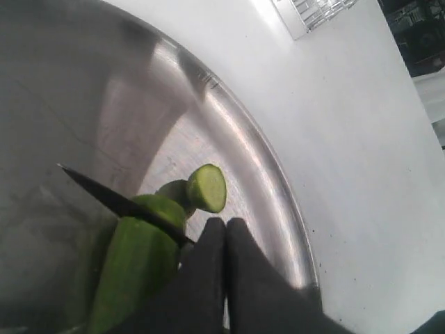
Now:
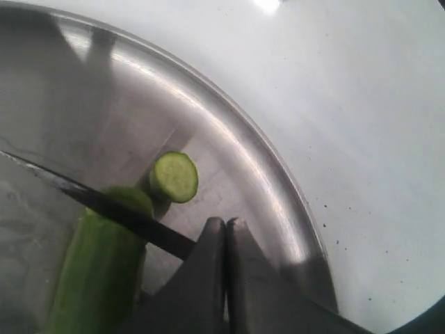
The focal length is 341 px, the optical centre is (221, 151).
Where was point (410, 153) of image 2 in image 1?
[375, 193]
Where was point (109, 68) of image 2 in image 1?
[159, 75]
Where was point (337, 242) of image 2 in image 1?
[320, 265]
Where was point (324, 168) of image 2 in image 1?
[314, 197]
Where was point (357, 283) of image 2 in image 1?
[332, 303]
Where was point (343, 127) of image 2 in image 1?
[329, 162]
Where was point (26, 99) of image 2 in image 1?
[89, 91]
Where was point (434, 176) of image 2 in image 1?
[390, 216]
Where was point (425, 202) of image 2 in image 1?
[383, 238]
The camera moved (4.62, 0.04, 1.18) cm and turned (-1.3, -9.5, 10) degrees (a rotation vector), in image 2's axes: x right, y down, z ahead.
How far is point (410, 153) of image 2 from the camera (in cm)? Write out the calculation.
Match in image 1: (375, 193)
Lens distortion: small
Without the rotation = (375, 193) rotated by (1.3, 9.5, -10) degrees = (454, 154)
Shift in x = 454 - 410 = 44 px
Pixels from centre = 454 - 221 = 233 px
Depth = (focal length * move right - pixels from centre * move ahead) / shift = (341 * 4.62 - 233 * 1.18) / 44 = (1575.42 - 274.94) / 44 = 1300.48 / 44 = 29.6 cm
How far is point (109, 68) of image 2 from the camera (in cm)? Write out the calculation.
Match in image 1: (159, 75)
Lens distortion: small
Without the rotation = (159, 75) rotated by (1.3, 9.5, -10) degrees = (203, 75)
Shift in x = 203 - 109 = 94 px
Pixels from centre = 203 - 221 = -18 px
Depth = (focal length * move right - pixels from centre * move ahead) / shift = (341 * 4.62 - (-18) * 1.18) / 94 = (1575.42 - (-21.24)) / 94 = 1596.66 / 94 = 17.0 cm
